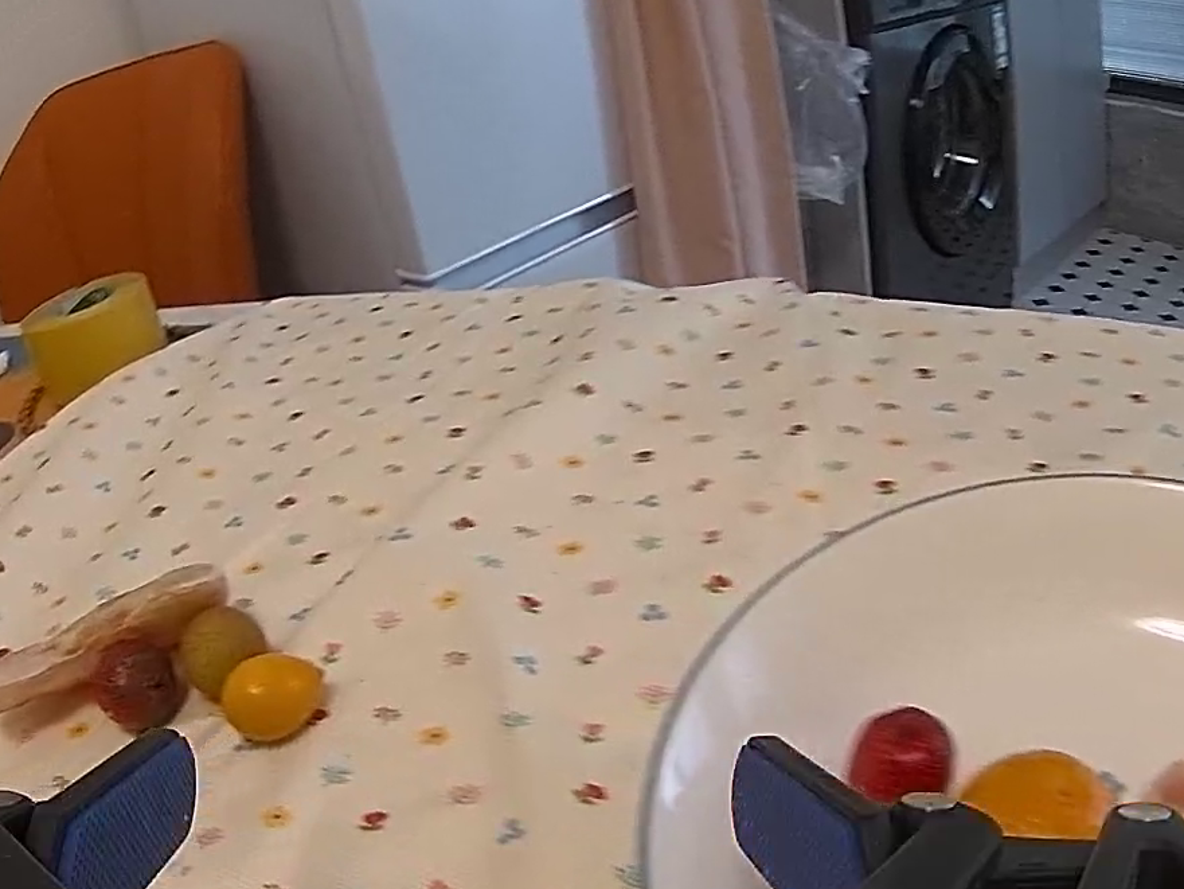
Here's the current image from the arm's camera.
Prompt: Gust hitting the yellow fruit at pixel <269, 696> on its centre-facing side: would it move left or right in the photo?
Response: Left

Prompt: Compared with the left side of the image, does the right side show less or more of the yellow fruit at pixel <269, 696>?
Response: Less

